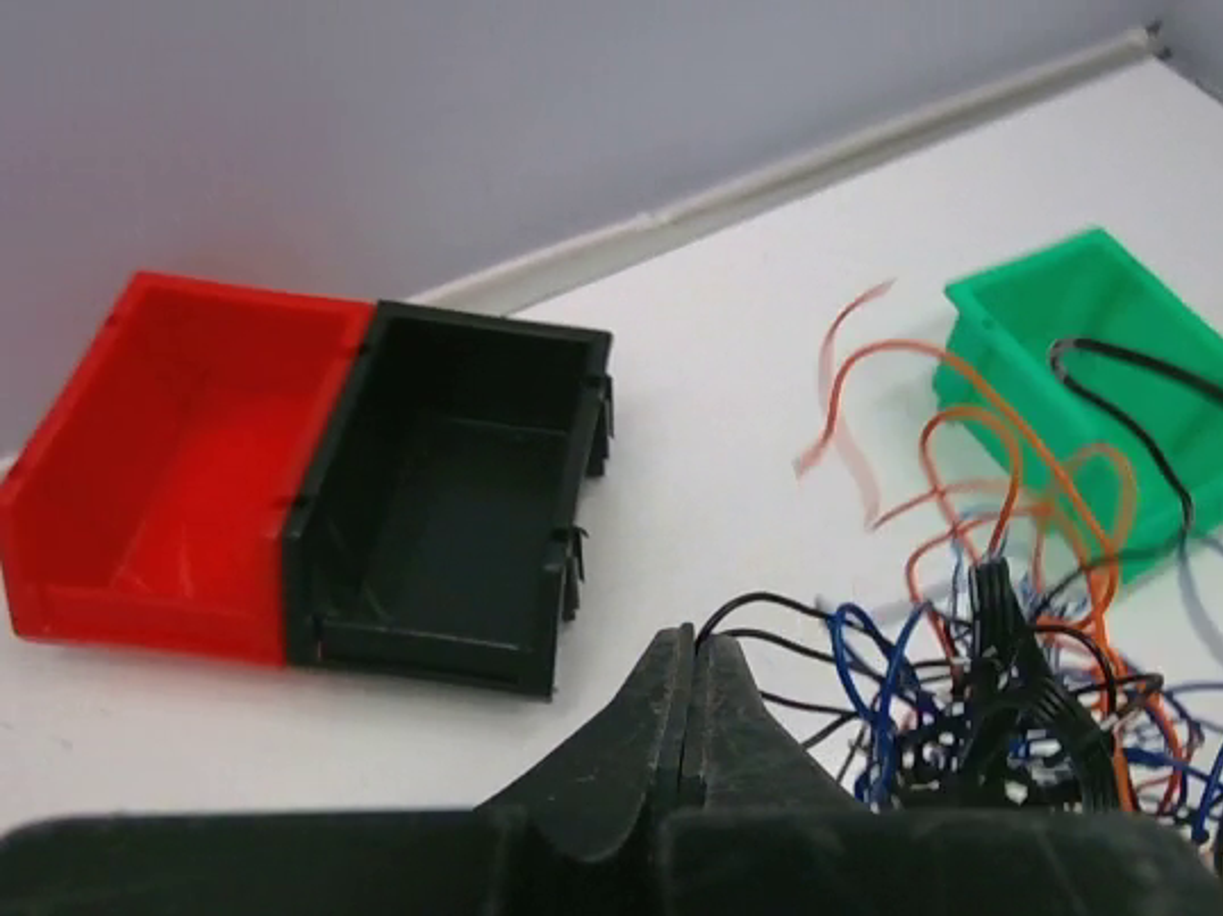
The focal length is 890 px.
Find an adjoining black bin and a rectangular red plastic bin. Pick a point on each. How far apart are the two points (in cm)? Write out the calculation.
Adjoining black bin: pixel (433, 544), depth ≈ 45.7 cm
Rectangular red plastic bin: pixel (148, 492), depth ≈ 44.6 cm
Difference in the image plane ≈ 14.4 cm
Depth difference = 45.7 - 44.6 = 1.1 cm
Distance = √(difference in the image plane² + depth difference²) = √(14.4² + 1.1²) = 14.4 cm
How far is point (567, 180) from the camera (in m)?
0.561
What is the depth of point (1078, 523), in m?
0.475
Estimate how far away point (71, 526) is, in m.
0.402
